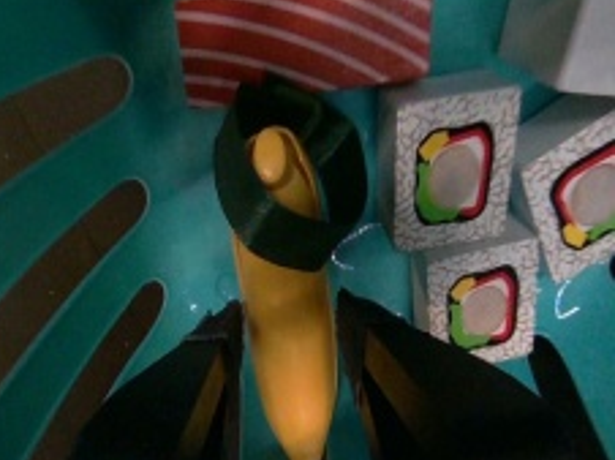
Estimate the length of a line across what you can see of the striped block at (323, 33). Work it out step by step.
Actual span: about 7.2 cm
Endpoints: (183, 54), (428, 18)
Span in pixels = sqrt((428 - 183)^2 + (54 - 18)^2) = 248 px
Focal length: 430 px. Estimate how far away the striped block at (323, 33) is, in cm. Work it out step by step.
Distance from the camera = focal length * actual span / span in pixels = 430 * 7.2 / 248 = 12.5 cm
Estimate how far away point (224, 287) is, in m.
0.165
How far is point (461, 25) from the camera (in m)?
0.130
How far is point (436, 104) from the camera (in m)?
0.124
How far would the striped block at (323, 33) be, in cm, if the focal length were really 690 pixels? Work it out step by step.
Distance from the camera = focal length * actual span / span in pixels = 690 * 7.2 / 248 = 20.0 cm
